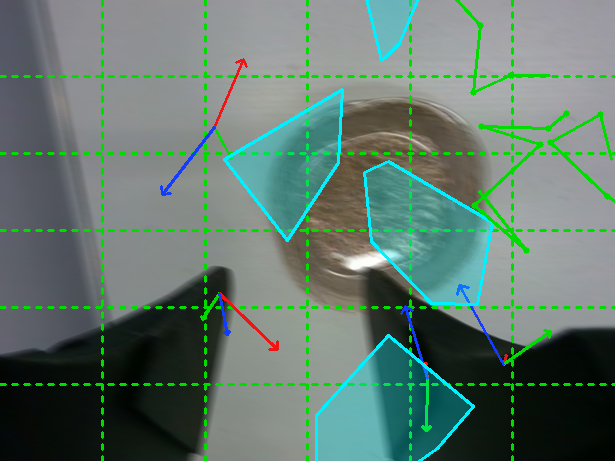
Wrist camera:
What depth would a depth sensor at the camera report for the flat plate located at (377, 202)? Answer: 28.0 centimeters
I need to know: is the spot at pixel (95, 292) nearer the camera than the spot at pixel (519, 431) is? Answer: no
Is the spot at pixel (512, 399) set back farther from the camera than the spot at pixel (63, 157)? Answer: no
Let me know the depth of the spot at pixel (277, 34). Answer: 26.0 centimeters
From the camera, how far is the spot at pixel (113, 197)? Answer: 30.1 centimeters
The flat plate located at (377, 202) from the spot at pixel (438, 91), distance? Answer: 8.8 centimeters
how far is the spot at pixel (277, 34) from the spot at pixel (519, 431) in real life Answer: 27.4 centimeters
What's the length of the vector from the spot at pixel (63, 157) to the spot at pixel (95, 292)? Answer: 11.8 centimeters
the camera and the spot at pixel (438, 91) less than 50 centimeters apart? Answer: yes
